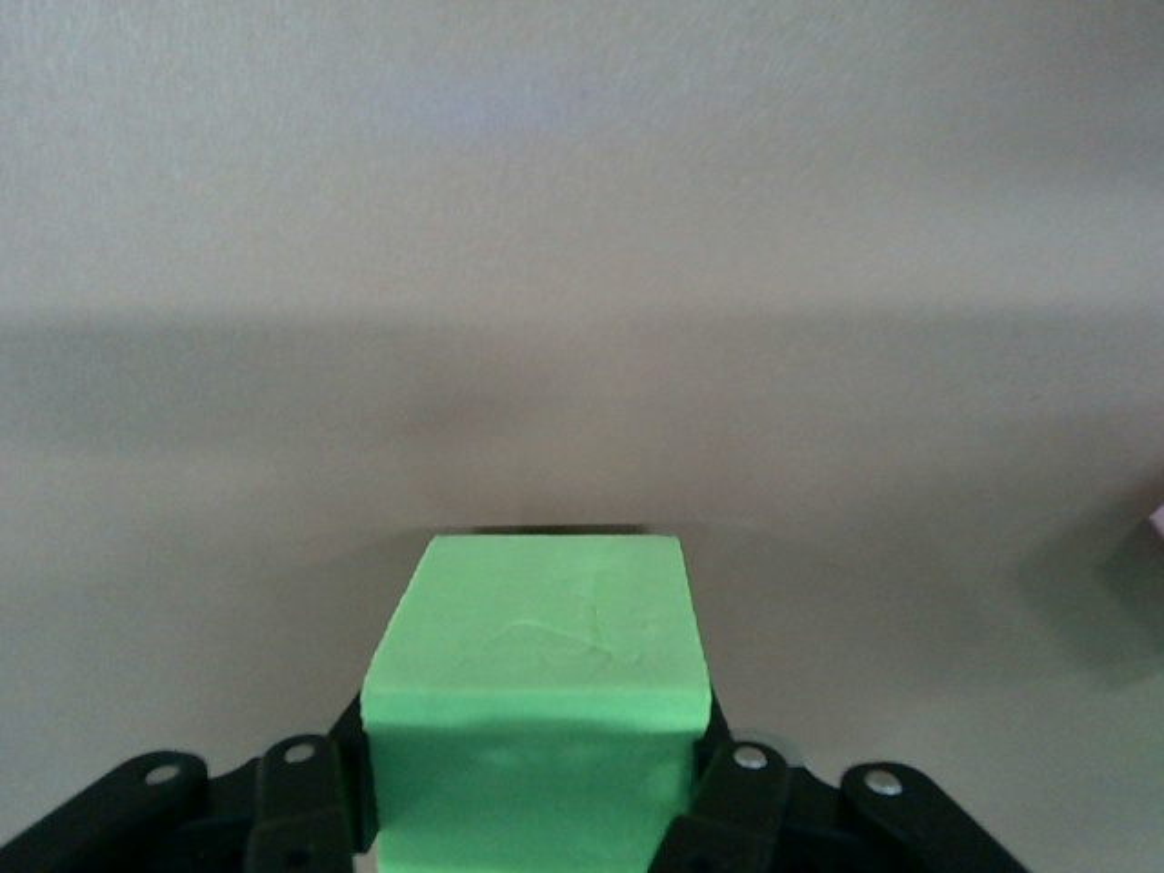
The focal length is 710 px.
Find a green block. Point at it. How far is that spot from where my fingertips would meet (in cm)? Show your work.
Where the fingertips would meet: at (543, 710), depth ≈ 16.4 cm
Green block: at (535, 699), depth ≈ 11.3 cm
Forward = object depth - fingertip depth = 11.3 - 16.4 = -5.1 cm
Right of the fingertips ≈ 0.2 cm
Down from the fingertips ≈ -2.1 cm
Total distance = √(forward² + right² + down²) = √((-5.1)² + 0.2² + (-2.1)²) = 5.5 cm
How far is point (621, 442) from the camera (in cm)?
17.1
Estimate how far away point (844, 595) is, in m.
0.190
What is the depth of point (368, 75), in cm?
14.2
